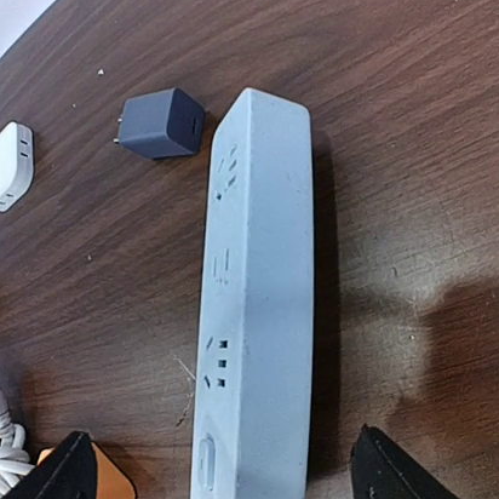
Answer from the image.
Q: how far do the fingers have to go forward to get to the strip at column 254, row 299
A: about 43 millimetres
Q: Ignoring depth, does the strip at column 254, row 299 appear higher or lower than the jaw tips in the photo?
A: higher
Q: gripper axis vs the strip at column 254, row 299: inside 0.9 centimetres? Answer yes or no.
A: no
